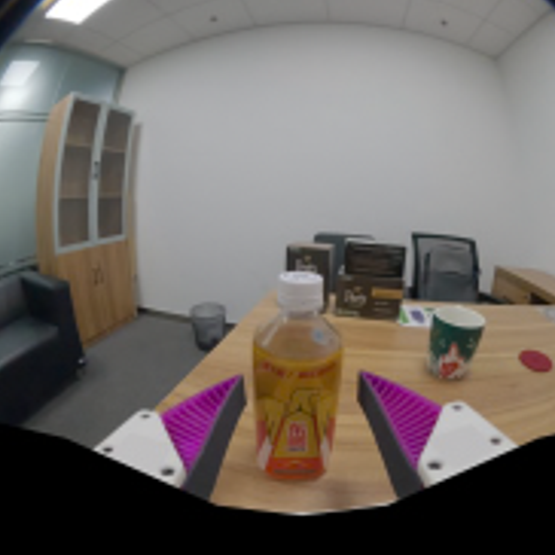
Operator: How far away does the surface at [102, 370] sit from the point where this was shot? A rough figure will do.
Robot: In this image, the depth of the surface at [102, 370] is roughly 4 feet.
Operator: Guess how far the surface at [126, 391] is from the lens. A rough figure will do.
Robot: Along the camera's viewing axis, the surface at [126, 391] is 4 feet out.
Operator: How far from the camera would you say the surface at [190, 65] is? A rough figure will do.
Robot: The surface at [190, 65] sits 5 feet from the camera.
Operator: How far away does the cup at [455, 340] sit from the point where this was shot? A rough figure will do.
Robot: Measured from the camera, the cup at [455, 340] is 1 foot away.
